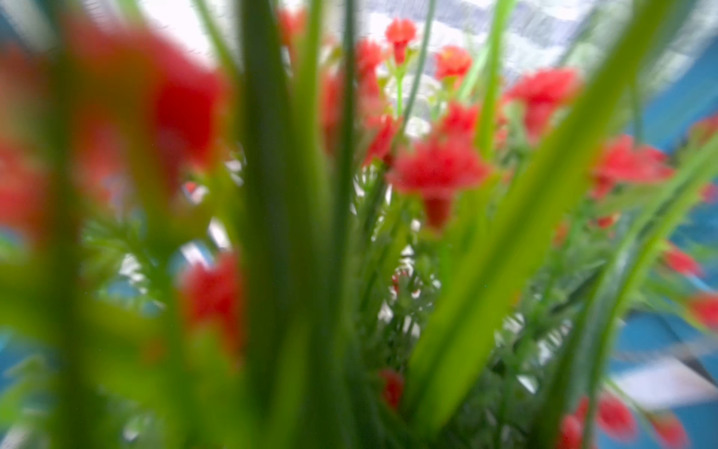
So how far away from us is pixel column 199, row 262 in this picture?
about 5.8 cm
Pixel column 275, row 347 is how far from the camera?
about 5.4 cm
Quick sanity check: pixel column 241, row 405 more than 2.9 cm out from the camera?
yes
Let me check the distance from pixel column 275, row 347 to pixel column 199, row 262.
about 2.5 cm
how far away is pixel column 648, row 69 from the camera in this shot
about 5.2 cm
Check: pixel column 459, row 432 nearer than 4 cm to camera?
no
